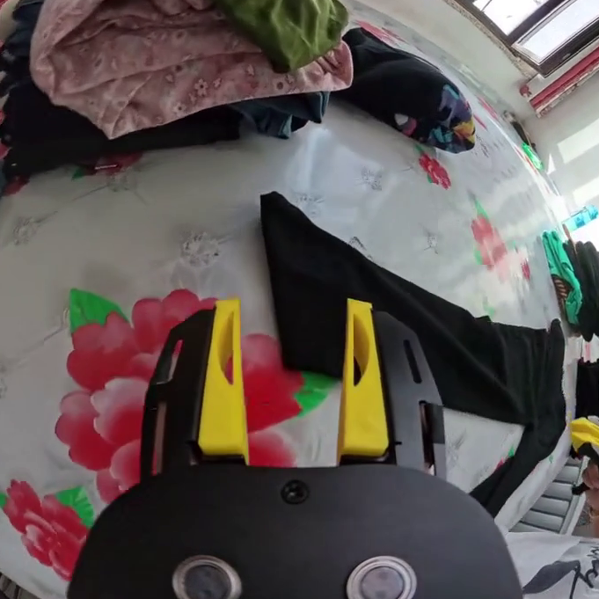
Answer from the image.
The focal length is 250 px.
far object pixel (x=216, y=127) vs pixel (x=396, y=123): pixel (x=396, y=123)
nearer of pixel (x=102, y=202) and pixel (x=396, y=180): pixel (x=102, y=202)
pixel (x=488, y=125) distance from lens: 27.2 inches
pixel (x=430, y=228) vs pixel (x=463, y=427) nearer camera: pixel (x=463, y=427)
3D dist pixel (x=396, y=123) to pixel (x=396, y=180): 5.5 inches
